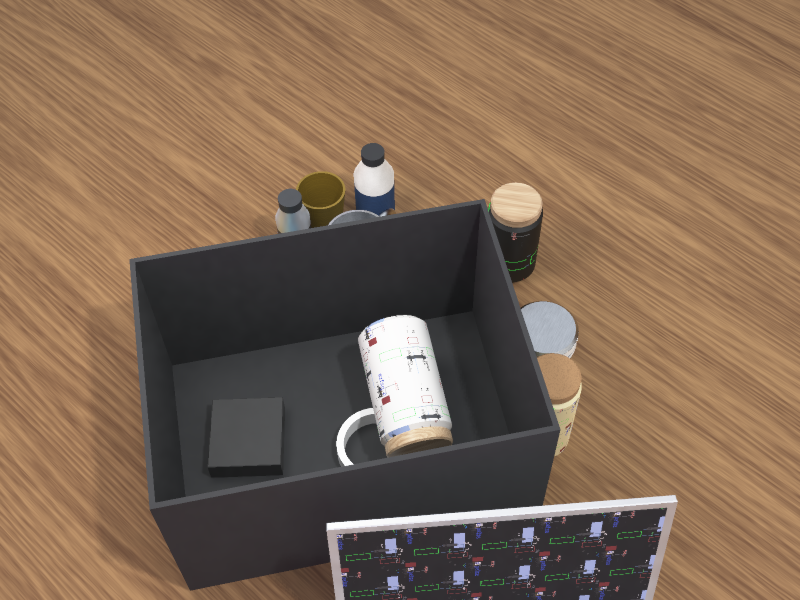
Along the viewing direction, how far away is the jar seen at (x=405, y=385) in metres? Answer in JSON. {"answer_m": 1.20}
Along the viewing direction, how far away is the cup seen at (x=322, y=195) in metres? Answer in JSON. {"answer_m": 1.46}
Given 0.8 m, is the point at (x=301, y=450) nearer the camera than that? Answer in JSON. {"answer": false}
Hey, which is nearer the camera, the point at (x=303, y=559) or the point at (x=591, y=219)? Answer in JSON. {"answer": "point at (x=303, y=559)"}
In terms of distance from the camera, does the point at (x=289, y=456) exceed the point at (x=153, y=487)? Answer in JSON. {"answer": true}
